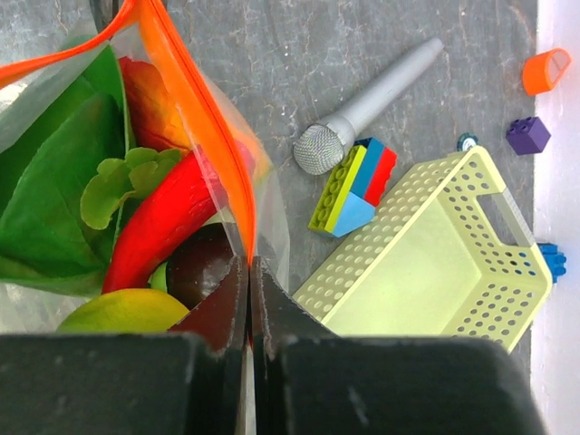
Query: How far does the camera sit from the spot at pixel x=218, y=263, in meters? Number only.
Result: 0.176
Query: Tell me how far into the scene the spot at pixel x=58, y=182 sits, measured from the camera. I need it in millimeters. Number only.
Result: 154
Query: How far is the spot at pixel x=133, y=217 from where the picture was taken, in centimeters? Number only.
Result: 16.7
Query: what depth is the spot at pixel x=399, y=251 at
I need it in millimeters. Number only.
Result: 473
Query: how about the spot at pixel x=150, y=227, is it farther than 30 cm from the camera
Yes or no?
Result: No.
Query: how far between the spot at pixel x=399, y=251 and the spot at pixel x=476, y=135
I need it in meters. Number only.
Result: 0.199
